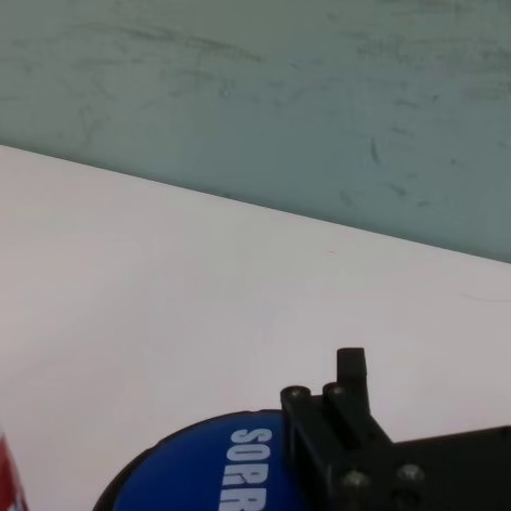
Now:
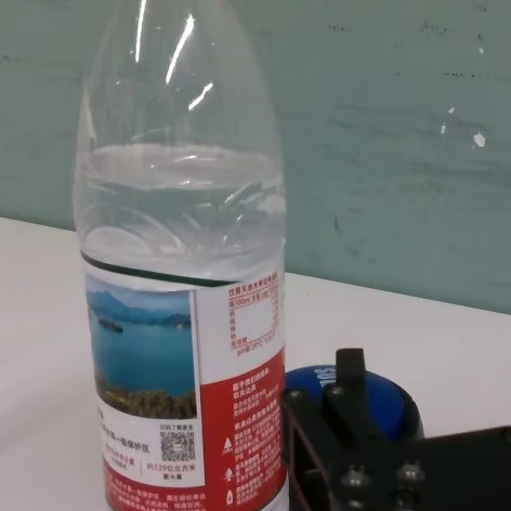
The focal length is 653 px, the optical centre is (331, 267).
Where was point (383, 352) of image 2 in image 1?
[417, 355]
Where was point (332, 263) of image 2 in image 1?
[372, 207]
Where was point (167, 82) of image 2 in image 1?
out of view
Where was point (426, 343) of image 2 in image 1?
[488, 341]
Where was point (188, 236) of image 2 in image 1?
out of view
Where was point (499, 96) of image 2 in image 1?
out of view
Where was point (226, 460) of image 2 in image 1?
out of view
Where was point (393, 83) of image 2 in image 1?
out of view
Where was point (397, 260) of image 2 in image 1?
[462, 204]
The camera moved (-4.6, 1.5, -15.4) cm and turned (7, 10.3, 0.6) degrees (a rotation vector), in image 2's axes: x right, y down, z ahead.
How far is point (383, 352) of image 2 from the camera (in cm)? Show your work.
Same point in image 1: (417, 355)
Lens distortion: small
Corrected for the turn = (417, 355) rotated by (-7, -10.3, -0.6) degrees = (301, 437)
Shift in y = 437 − 352 = 85 px
Pixels from centre = 437 − 267 = 170 px
Depth = (focal length × move down − pixels from centre × move ahead) / shift = (653 × 1.5 − 170 × (-15.4)) / 85 = (979.5 − (-2618)) / 85 = 3597.5 / 85 = 42.3 cm
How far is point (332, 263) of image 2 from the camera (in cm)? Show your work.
Same point in image 1: (372, 207)
Lens distortion: small
Corrected for the turn = (372, 207) rotated by (-7, -10.3, -0.6) degrees = (254, 287)
Shift in x = 254 − 332 = -78 px
Pixels from centre = 254 − 331 = -77 px
Depth = (focal length × move right − pixels from centre × move ahead) / shift = (653 × (-4.6) − (-77) × (-15.4)) / (-78) = (-3003.8 − 1185.8) / (-78) = -4189.6 / (-78) = 53.7 cm
